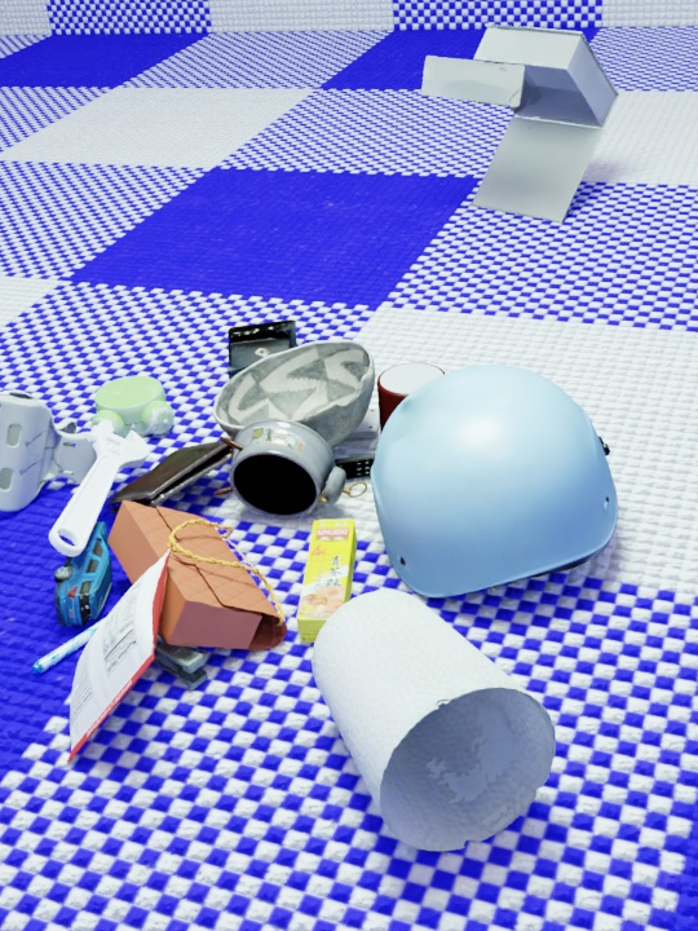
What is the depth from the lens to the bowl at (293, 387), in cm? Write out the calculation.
Edge pixels: (216, 397), (371, 397)
Physical size across the view ≈ 16.4 cm
Apparent size = 371 − 216 = 155 px
Focal length ≈ 1190 px
Depth = focal length × physical size ÷ apparent size = 1190 × 16.4 ÷ 155 = 125.9 cm
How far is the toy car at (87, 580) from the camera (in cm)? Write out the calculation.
Edge pixels: (96, 523), (96, 620)
Physical size across the view ≈ 9.1 cm
Apparent size = 620 − 523 = 97 px
Depth = focal length × physical size ÷ apparent size = 1190 × 9.1 ÷ 97 = 111.6 cm
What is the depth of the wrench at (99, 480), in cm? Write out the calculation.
Edge pixels: (134, 432), (55, 549)
Physical size across the view ≈ 13.9 cm
Apparent size = √((134 − 55)² + (549 − 432)²) = 141 px
Depth = focal length × physical size ÷ apparent size = 1190 × 13.9 ÷ 141 = 117.3 cm
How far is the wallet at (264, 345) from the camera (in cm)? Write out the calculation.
Edge pixels: (228, 352), (297, 341)
Physical size across the view ≈ 8.7 cm
Apparent size = √((297 − 228)² + (352 − 341)²) = 70 px
Depth = focal length × physical size ÷ apparent size = 1190 × 8.7 ÷ 70 = 147.9 cm
